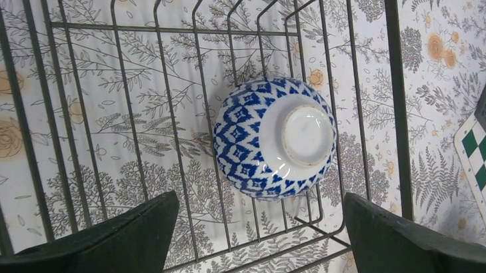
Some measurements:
Question: Tell me: which way should the gripper move sideways to avoid the dish rack at column 47, row 16, left or right?
[A] right
[B] left
Answer: A

Question: For the dish rack at column 47, row 16 to end up at the patterned bowl at column 275, row 133, does it shift right or left?
[A] left
[B] right
Answer: B

Question: Which way, up or down in the image, would the dish rack at column 47, row 16 have to slide to end up at the patterned bowl at column 275, row 133?
[A] down
[B] up
Answer: A

